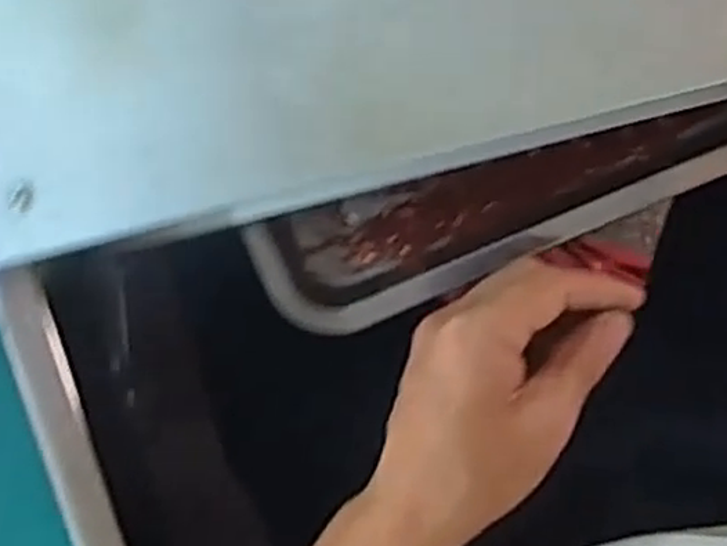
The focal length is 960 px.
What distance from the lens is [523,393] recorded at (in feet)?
1.232

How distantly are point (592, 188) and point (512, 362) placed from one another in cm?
17.0

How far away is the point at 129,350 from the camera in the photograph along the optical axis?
53.0 cm

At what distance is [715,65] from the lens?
1.177ft

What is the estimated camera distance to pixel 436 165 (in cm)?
48.5

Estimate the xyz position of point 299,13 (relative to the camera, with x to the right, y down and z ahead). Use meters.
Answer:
(-0.024, -0.099, 0.367)

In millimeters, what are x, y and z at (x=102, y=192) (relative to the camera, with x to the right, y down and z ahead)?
(-101, -31, 380)

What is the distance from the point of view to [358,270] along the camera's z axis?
535 mm

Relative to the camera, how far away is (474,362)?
0.365 meters

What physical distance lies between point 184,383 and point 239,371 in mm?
40

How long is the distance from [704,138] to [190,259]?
29.4 centimetres

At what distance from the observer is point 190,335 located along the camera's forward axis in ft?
1.850

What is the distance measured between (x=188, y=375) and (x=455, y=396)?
9.49 inches

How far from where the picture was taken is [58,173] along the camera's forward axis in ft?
1.242

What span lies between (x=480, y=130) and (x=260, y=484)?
31.7 cm

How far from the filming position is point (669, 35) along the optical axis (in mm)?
358

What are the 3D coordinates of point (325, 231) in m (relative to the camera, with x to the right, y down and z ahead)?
(-0.020, -0.023, 0.535)
